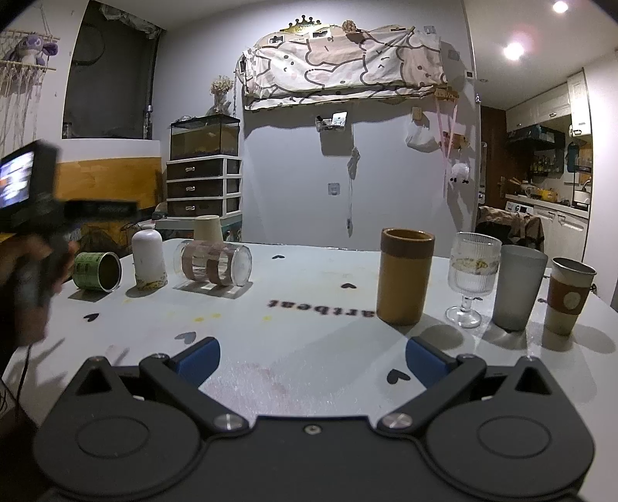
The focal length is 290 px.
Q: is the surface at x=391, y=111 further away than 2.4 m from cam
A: Nope
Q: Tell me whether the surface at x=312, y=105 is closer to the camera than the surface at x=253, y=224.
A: Yep
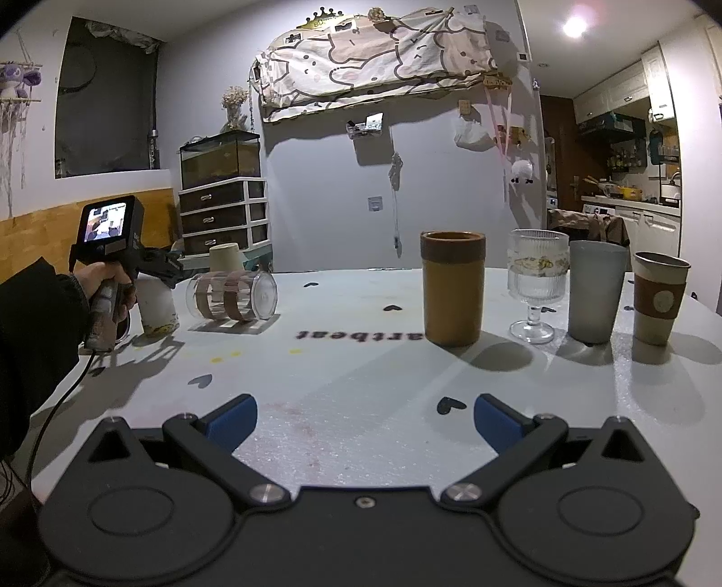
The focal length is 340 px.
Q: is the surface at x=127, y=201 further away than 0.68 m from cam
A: Nope
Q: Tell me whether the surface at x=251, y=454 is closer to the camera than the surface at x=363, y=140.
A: Yep
